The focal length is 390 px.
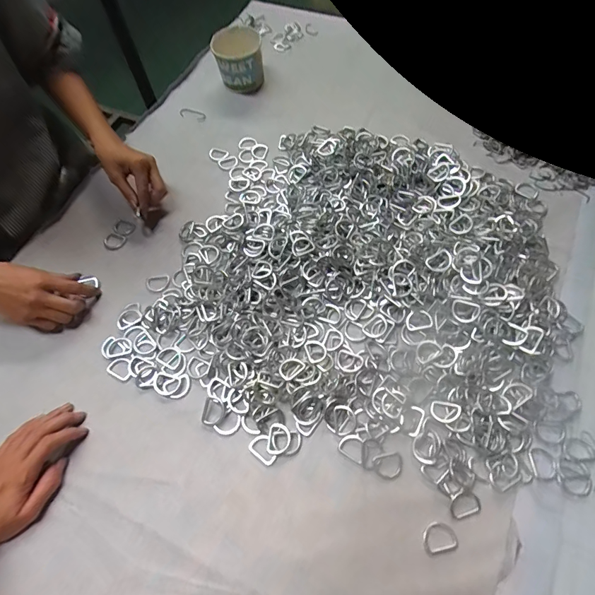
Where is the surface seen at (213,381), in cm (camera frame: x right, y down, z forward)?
(-10.3, 10.3, 48.2)

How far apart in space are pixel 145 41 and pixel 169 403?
45.58 inches

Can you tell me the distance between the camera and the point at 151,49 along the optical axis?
1196 millimetres

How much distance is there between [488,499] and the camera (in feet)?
1.355

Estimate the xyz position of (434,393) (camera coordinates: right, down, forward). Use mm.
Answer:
(162, 113, 463)

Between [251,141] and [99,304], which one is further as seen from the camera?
[251,141]

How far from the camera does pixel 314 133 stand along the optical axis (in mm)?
673

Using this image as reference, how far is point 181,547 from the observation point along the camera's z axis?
1.333 ft

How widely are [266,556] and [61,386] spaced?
12.41 inches

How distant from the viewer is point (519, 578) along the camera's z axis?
380 mm

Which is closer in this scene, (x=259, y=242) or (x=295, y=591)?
(x=295, y=591)

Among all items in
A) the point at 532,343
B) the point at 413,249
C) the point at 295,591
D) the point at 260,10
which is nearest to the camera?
the point at 295,591

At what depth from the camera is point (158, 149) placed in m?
0.674

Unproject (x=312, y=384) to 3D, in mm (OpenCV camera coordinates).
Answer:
(18, 103, 467)

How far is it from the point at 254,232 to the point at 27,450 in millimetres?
371

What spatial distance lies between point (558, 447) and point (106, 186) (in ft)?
2.491

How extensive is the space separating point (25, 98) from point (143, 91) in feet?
2.492

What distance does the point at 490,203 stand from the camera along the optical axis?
1.893 feet

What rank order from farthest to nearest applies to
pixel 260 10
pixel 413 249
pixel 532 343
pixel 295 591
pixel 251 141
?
1. pixel 260 10
2. pixel 251 141
3. pixel 413 249
4. pixel 532 343
5. pixel 295 591

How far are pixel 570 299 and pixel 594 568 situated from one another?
30.1 cm

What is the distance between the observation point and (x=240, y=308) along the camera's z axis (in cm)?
51.0

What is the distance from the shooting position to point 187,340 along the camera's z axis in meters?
0.512

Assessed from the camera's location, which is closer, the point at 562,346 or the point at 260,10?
the point at 562,346
